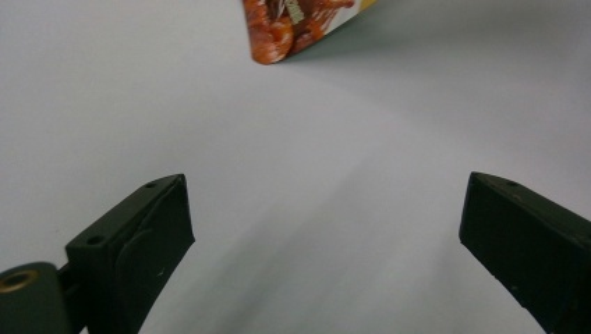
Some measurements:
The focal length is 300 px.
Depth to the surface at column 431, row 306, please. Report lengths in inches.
5.1 in.
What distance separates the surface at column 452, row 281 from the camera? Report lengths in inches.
5.3 in.
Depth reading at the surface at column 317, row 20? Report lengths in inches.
7.3 in.
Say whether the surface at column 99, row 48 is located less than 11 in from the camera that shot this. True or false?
True.
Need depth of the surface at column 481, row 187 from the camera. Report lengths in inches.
3.3 in.
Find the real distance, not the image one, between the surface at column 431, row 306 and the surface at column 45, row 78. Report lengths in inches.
9.5 in.
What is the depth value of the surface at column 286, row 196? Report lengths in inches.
5.9 in.
